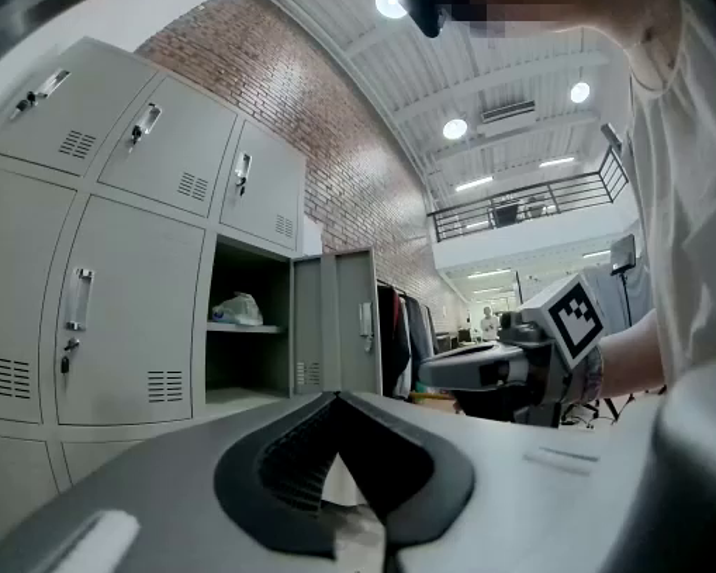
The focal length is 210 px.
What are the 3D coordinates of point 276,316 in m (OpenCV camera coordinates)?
(-0.263, 0.096, 0.647)

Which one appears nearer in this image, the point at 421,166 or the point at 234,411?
the point at 234,411

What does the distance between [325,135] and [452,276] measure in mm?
4531

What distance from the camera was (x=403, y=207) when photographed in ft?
11.313

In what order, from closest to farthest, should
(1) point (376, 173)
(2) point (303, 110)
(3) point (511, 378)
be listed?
(3) point (511, 378) → (2) point (303, 110) → (1) point (376, 173)

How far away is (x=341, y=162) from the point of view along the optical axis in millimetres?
1931

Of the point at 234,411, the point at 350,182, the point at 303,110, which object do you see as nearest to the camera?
the point at 234,411

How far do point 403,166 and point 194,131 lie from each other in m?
4.563

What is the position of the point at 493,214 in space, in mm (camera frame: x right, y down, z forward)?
(3093, -1632, 4401)

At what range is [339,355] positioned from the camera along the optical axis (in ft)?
1.801

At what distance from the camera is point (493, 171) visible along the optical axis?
5156 millimetres

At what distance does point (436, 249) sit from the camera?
15.833ft

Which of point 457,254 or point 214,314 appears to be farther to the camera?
point 457,254

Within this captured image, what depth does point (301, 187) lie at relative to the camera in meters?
0.737

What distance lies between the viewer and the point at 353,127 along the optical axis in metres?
2.417

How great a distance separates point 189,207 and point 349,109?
10.086ft

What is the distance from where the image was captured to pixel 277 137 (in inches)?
26.22

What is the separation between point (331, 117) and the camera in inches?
76.65

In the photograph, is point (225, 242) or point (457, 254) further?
point (457, 254)

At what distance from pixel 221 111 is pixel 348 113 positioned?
8.541 ft

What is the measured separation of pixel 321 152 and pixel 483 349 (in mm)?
1944

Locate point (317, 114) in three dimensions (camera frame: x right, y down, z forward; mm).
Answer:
(-351, -1679, 1728)

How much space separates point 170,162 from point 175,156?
0.022 metres
